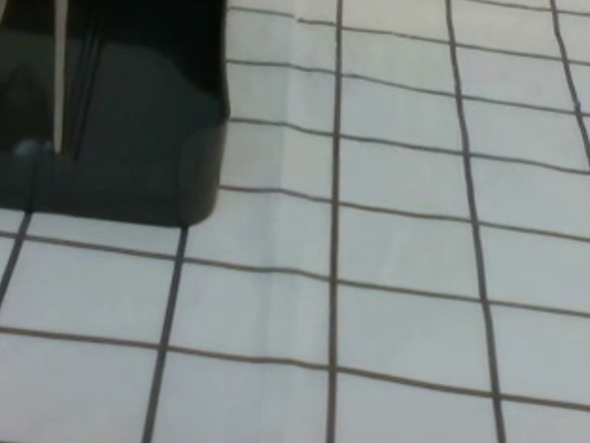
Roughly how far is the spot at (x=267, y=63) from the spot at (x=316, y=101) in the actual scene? 2.9 cm
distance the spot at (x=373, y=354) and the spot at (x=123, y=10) 18.7 cm
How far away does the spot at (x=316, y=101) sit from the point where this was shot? 43.4 cm
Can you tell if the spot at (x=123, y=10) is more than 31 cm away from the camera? yes
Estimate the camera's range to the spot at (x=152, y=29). 44.8 cm
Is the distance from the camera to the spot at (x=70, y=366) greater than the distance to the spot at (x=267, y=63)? no
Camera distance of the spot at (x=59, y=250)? 35.1 cm
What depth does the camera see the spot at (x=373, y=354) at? 33.8 cm
